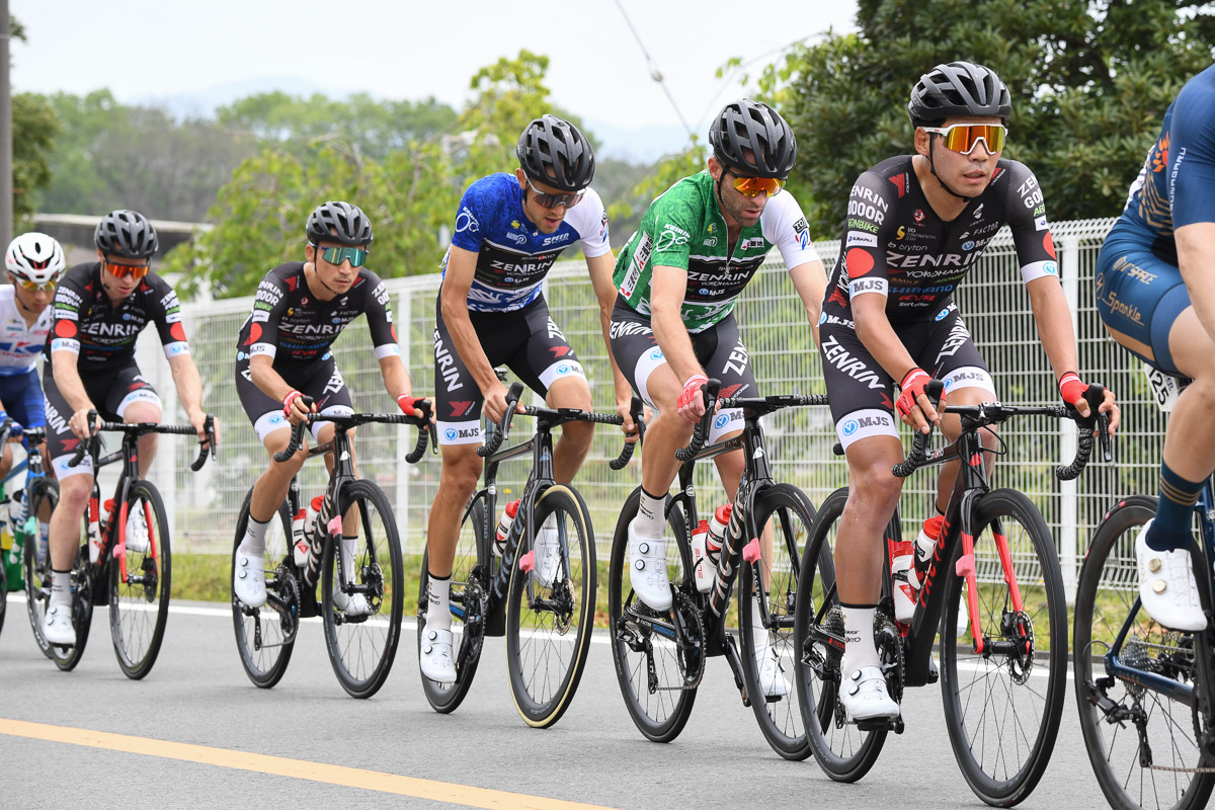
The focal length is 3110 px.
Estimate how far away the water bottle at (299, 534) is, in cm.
1542.2
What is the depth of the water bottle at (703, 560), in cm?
1174.2
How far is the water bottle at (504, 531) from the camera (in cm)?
1325.8
